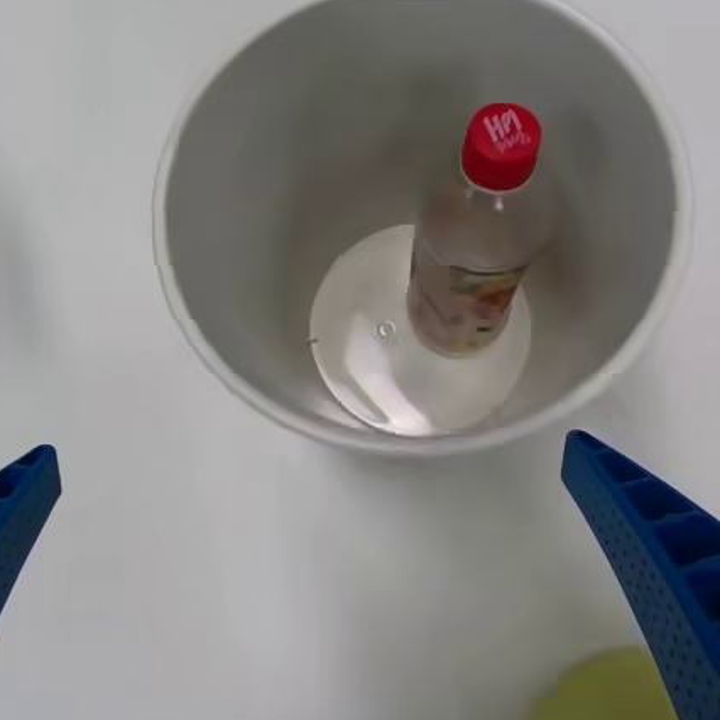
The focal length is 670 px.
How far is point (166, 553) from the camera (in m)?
0.443
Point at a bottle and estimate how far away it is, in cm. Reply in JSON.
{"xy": [470, 249], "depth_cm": 30.2}
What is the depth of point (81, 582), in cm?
44.2
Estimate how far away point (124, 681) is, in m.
0.418
